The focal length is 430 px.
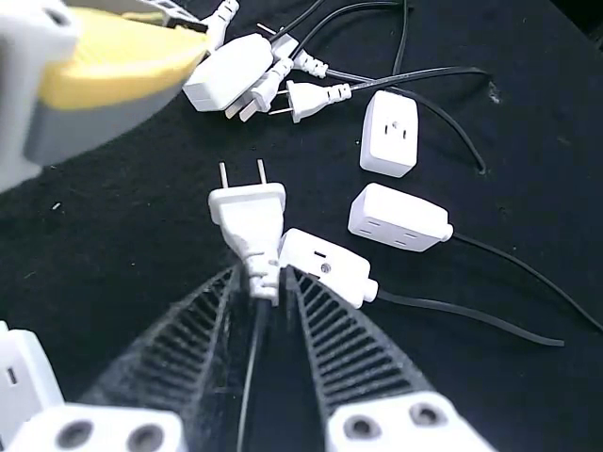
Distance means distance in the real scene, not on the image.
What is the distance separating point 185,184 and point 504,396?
0.686 feet

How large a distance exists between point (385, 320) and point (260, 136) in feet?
0.416

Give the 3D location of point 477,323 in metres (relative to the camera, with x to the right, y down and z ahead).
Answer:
(0.103, 0.058, 0.244)

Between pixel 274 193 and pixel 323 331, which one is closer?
pixel 323 331

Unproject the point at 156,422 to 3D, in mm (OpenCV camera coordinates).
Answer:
(-23, 33, 70)

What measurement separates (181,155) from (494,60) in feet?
0.771

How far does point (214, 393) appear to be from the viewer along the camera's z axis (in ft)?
0.292

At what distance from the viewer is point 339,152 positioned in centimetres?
26.0

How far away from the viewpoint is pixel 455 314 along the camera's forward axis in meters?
0.244

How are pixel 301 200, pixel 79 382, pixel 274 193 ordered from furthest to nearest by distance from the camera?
1. pixel 301 200
2. pixel 79 382
3. pixel 274 193

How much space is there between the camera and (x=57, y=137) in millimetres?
88

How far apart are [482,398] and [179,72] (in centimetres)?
22.3

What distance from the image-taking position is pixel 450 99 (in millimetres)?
292

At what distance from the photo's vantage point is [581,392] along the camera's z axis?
24.5cm

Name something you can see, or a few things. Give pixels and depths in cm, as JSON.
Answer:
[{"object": "two-prong plug", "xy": [247, 212], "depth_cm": 13.0}, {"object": "white outlet block", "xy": [399, 217], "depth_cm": 22.4}, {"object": "square outlet socket", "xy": [388, 135], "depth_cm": 25.1}]

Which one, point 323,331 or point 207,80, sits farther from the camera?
point 207,80

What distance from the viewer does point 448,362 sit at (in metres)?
0.234

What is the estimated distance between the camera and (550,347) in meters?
0.250
